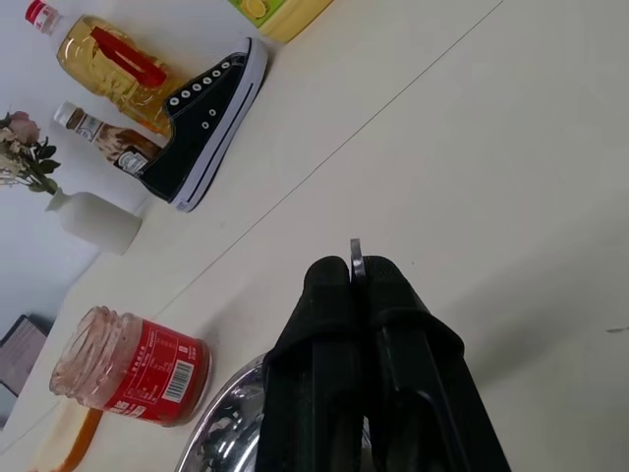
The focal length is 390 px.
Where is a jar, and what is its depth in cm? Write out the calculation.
Position in the image: (128, 366)
Endpoints: (68, 345), (200, 394)
Apparent size = √((200 − 68)² + (394 − 345)²) = 141 px
True size ≈ 9.0 cm
Distance = focal length × true size / apparent size = 390 × 9.0 / 141 = 24.9 cm
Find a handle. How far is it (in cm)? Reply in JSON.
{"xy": [149, 76], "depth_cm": 54.4}
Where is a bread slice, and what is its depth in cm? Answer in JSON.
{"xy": [62, 451], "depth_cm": 37.5}
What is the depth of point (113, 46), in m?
0.518
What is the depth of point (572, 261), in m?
0.131
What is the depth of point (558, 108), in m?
0.167
